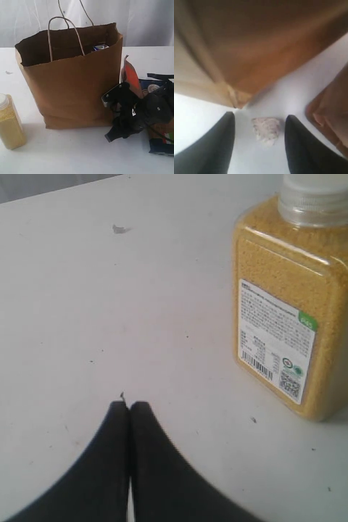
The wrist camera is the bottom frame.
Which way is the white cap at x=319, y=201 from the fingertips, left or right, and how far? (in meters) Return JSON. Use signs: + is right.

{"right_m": 0.085}

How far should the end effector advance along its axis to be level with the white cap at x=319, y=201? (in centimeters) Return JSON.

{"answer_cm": 7.1}

